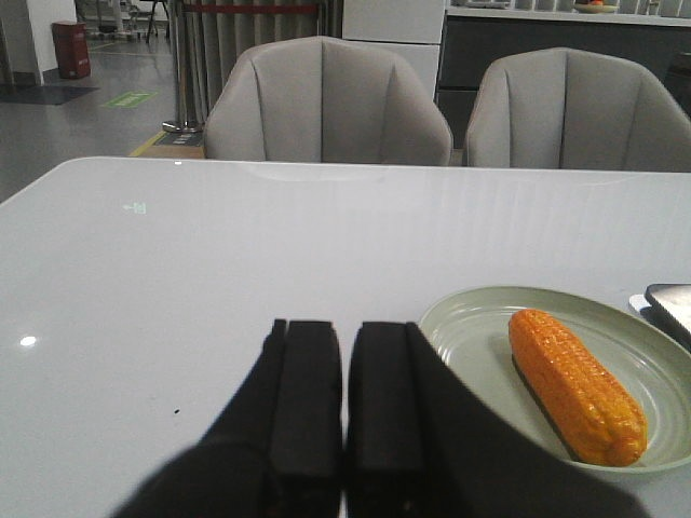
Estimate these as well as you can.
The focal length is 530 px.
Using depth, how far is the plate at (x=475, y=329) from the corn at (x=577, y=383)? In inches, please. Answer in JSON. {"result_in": 4.4}
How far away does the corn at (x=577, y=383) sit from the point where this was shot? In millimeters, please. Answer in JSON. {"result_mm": 324}
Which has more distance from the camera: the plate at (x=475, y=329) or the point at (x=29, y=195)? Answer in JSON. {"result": "point at (x=29, y=195)"}
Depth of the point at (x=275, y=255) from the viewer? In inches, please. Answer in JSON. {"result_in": 22.1}
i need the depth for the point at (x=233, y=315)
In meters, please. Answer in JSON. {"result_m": 0.455}
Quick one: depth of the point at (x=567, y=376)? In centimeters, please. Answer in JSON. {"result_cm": 33.1}
